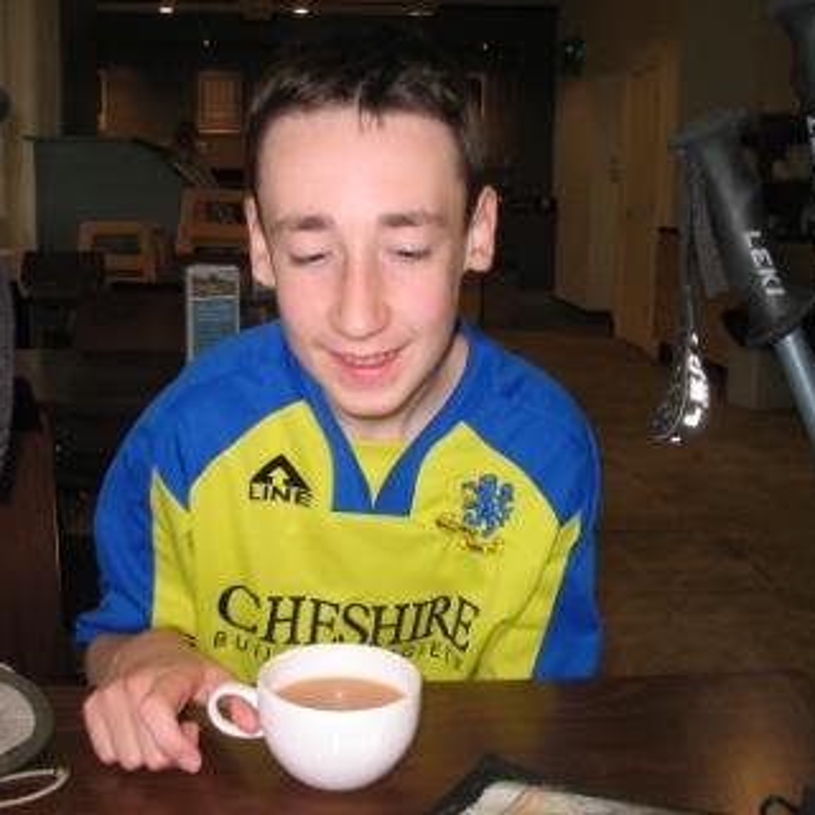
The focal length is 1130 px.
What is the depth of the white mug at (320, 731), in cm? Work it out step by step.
Endpoints: (206, 710), (421, 710)
True span ≈ 14.5 cm
Span in the image = 421 − 206 = 215 px
Depth = focal length × true span / span in the image = 1130 × 14.5 / 215 = 76.2 cm
